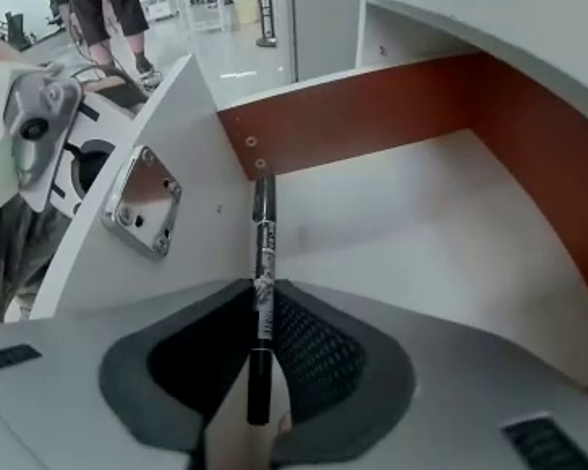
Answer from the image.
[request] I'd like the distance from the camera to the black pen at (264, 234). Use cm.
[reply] 12.4 centimetres
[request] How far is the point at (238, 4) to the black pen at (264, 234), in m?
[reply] 2.983 metres
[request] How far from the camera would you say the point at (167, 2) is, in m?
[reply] 2.524 metres
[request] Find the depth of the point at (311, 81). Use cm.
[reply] 17.6 centimetres
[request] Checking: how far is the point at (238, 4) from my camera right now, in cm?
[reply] 179.7 centimetres
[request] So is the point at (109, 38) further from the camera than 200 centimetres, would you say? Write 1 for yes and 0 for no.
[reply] 0
